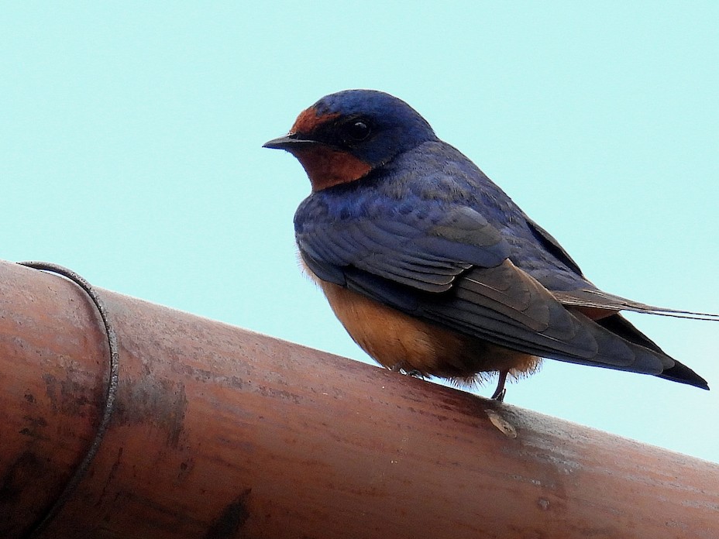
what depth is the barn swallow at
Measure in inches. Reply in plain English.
17 in, roughly.

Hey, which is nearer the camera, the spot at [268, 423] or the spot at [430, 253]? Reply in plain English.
Going with the spot at [268, 423].

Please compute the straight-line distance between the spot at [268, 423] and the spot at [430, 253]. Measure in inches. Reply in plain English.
approx 5 in

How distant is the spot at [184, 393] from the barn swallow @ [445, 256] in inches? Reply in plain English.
It's about 5 in.

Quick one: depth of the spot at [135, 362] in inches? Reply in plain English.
It's 12 in away.

